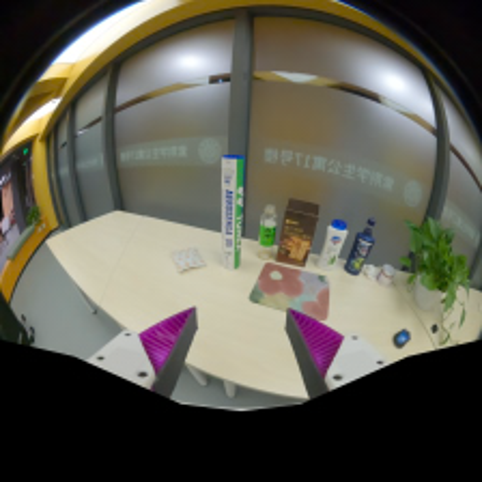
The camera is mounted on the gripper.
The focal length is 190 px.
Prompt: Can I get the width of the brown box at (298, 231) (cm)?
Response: Around 10.6 cm across.

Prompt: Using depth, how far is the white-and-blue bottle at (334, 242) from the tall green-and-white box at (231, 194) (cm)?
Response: Best guess: 39.7 cm.

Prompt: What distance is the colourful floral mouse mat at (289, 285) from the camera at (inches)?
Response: 24.2 in.

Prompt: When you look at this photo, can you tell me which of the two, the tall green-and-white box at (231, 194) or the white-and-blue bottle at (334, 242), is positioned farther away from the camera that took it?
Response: The white-and-blue bottle is the farther one.

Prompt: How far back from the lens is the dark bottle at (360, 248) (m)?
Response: 0.596 m or so.

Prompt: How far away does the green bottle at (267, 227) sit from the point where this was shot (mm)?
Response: 659 mm or so.

